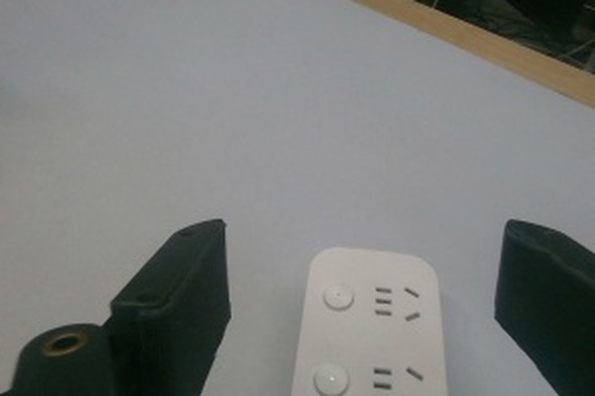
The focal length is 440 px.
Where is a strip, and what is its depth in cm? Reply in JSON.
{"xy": [372, 350], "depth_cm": 19.4}
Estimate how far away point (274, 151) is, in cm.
32.5
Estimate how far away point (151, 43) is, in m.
0.42
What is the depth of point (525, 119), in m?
0.37
